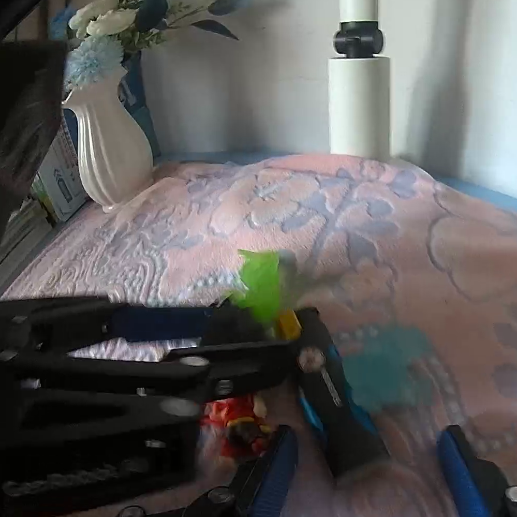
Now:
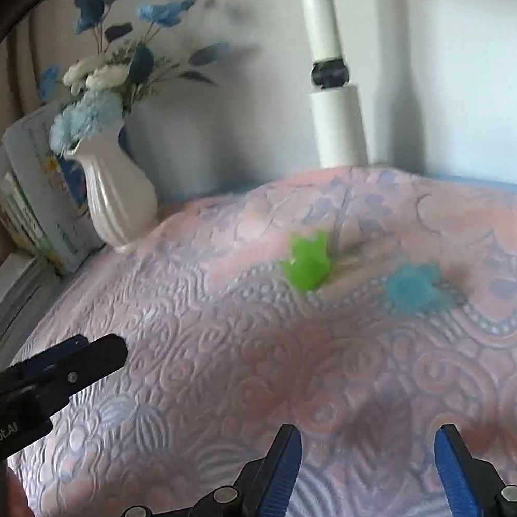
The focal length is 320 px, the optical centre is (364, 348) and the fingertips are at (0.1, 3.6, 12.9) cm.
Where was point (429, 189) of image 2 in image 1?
[454, 207]
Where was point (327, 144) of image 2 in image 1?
[341, 124]
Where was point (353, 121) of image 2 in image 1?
[378, 101]
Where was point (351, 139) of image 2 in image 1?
[371, 123]
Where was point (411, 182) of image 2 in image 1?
[432, 192]
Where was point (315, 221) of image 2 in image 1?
[296, 227]
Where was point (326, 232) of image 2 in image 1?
[304, 246]
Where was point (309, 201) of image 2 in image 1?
[300, 196]
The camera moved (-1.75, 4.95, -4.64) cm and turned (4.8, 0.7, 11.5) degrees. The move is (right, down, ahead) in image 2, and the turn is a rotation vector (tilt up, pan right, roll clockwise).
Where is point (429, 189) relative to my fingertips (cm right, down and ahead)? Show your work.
In image 1: (454, 207)
Lens distortion: too large to triangulate
Estimated depth ≈ 24.8 cm
Right of the camera ≈ 5.7 cm
Down from the camera ≈ -13.8 cm
From the fingertips = (right, down, depth) - fingertips = (5.7, -13.8, 24.8) - (0.1, 3.6, 12.9) = (5.6, -17.4, 11.9) cm
Between the fingers? no
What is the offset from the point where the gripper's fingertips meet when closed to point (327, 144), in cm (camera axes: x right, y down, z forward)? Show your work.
In image 1: (341, 124)
Lens distortion: too large to triangulate
Estimated depth ≈ 25.5 cm
Right of the camera ≈ -3.5 cm
Down from the camera ≈ -19.2 cm
From the fingertips = (right, down, depth) - fingertips = (-3.5, -19.2, 25.5) - (0.1, 3.6, 12.9) = (-3.6, -22.8, 12.6) cm
Between the fingers? no
